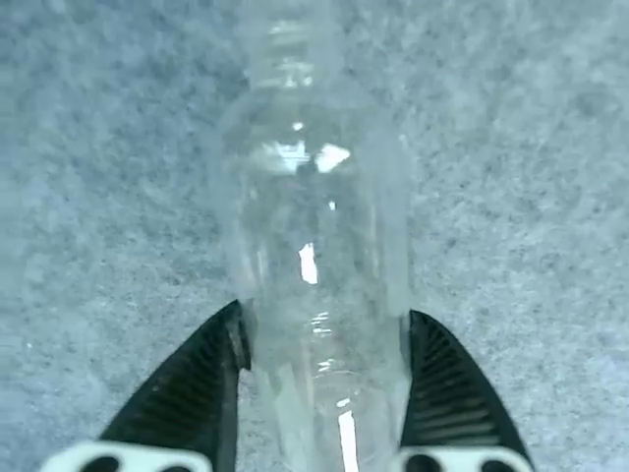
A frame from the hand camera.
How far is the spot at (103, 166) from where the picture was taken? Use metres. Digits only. 0.115
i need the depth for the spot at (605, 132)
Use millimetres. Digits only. 107
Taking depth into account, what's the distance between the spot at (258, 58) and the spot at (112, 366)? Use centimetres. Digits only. 10.8
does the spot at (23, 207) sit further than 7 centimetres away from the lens yes
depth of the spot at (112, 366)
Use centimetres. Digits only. 14.5
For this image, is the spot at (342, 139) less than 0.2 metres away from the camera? yes
